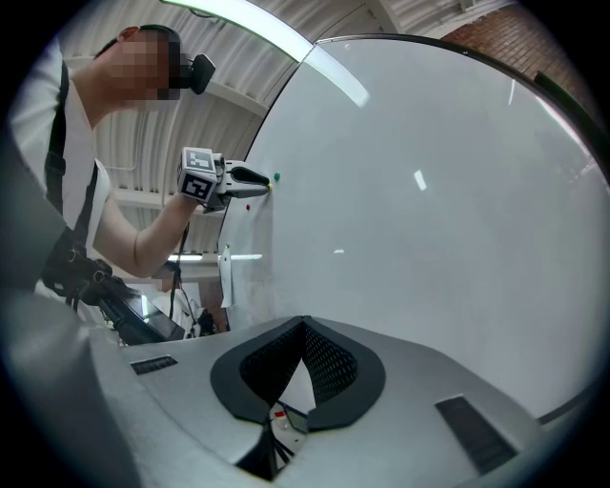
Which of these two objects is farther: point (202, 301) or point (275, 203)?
point (202, 301)

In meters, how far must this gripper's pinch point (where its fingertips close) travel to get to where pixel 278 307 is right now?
0.255

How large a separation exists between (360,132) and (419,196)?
136mm

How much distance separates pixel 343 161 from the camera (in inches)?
8.13

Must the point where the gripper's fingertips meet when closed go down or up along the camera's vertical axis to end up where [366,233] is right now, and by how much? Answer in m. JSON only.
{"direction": "up", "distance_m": 0.065}

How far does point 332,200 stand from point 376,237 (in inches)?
3.71

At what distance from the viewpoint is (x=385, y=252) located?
15.9 cm

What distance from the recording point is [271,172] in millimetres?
385

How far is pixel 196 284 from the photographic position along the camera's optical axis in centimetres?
382.1

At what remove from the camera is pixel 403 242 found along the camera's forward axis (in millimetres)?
143

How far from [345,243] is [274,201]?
23.7cm

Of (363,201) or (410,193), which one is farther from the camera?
(363,201)

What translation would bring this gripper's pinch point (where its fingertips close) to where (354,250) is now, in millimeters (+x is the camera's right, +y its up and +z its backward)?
(78, 42, -85)

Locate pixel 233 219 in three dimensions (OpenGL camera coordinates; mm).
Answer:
(-350, 113, -673)

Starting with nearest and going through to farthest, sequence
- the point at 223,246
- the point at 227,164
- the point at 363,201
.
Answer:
the point at 363,201
the point at 227,164
the point at 223,246

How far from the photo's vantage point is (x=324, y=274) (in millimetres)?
229

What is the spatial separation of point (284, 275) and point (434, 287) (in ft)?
0.887

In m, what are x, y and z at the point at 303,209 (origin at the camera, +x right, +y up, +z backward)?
(0.001, 0.064, -0.274)

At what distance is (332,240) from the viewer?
0.221 metres

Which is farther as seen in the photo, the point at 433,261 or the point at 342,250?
the point at 342,250

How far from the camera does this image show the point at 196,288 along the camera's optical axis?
379.7 cm

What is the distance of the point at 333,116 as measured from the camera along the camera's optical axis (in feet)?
0.723

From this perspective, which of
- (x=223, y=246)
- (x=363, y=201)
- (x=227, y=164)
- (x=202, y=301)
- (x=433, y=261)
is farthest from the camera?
(x=202, y=301)

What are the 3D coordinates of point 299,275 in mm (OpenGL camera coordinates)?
(-6, -66, -277)

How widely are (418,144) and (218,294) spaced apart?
503.3 centimetres

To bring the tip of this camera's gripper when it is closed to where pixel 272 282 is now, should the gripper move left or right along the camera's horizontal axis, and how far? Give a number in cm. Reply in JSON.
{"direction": "left", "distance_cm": 7.3}

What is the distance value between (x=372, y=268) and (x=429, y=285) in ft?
0.229
